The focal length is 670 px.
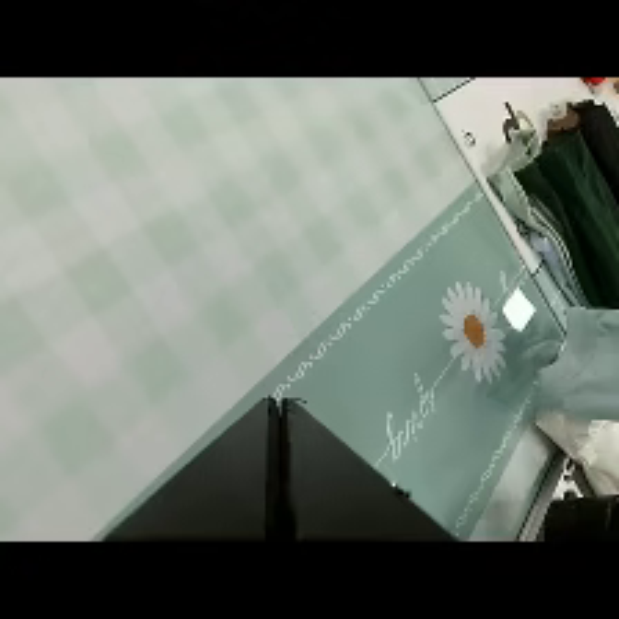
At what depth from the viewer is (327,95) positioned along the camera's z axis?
0.71 m

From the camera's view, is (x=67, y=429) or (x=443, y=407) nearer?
(x=67, y=429)

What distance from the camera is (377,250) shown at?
2.275 ft

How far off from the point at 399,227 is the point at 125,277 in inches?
13.66

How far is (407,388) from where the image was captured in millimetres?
664

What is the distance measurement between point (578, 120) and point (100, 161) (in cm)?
86.2

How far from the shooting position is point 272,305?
1.896ft

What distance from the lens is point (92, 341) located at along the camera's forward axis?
0.46 meters

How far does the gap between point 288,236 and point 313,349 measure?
10.8 centimetres

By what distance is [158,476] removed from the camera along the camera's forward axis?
467 mm

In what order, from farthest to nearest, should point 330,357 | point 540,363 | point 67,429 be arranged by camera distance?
point 540,363 > point 330,357 > point 67,429

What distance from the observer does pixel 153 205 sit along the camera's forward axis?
524mm

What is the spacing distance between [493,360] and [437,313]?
0.335ft

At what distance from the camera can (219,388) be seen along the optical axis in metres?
0.52

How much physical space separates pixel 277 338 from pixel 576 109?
0.83m

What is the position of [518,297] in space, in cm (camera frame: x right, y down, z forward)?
(29.6, -3.0, 85.4)

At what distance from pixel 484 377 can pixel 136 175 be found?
0.45 meters

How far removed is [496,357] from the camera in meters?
0.78

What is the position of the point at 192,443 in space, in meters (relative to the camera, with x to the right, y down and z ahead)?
(-0.071, 0.091, 0.492)

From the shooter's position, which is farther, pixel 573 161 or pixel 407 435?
pixel 573 161

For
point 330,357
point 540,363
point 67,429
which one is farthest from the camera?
point 540,363

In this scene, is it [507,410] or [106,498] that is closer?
[106,498]

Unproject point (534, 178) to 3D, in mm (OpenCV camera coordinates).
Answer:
(337, -194, 906)
